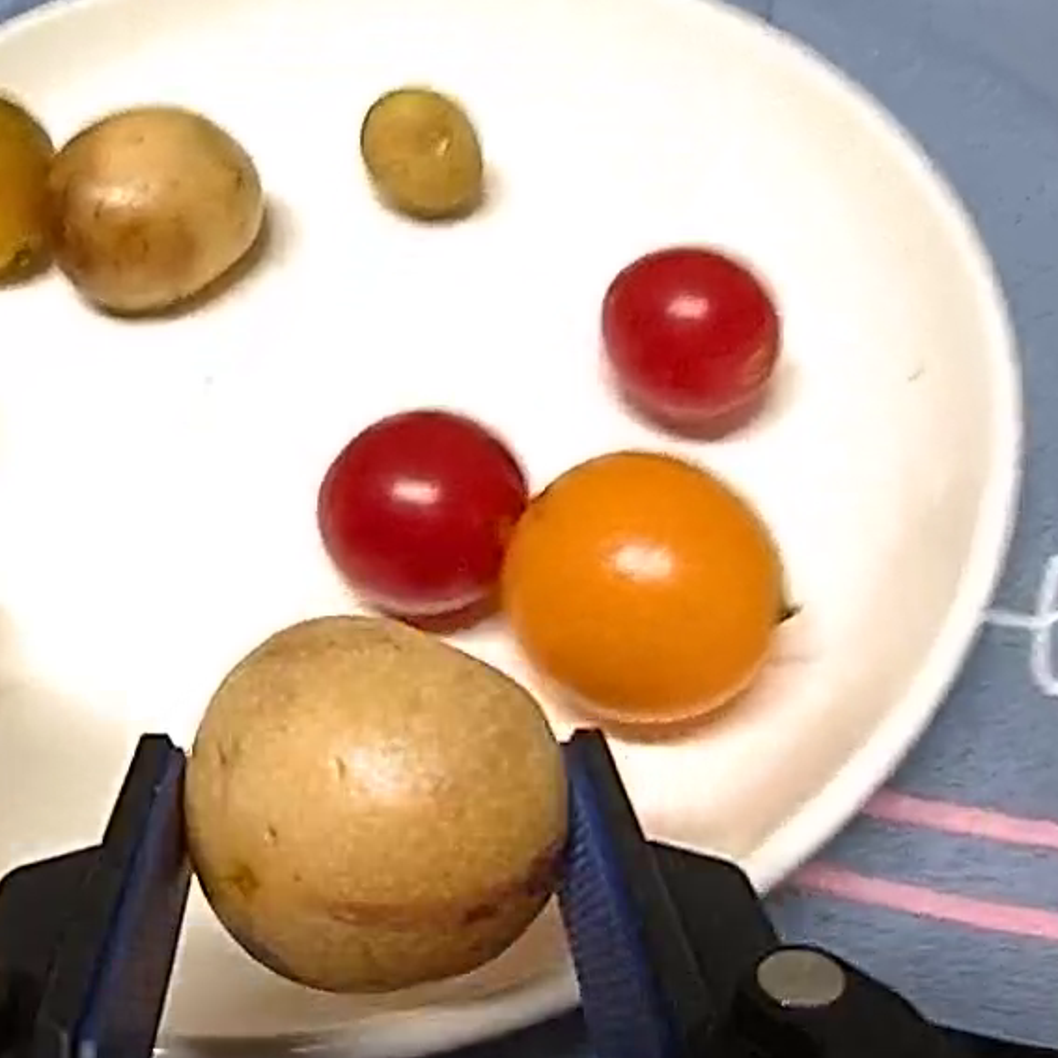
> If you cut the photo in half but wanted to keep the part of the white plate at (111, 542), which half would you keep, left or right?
left
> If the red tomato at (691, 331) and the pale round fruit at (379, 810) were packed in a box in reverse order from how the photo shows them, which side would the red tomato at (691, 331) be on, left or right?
left
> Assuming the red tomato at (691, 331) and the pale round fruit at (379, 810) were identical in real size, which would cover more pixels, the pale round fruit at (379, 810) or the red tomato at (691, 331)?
the pale round fruit
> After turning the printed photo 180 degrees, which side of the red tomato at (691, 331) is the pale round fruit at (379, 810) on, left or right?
right
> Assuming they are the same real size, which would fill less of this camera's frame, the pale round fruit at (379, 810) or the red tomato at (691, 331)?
the red tomato
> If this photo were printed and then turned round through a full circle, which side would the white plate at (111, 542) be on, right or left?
left
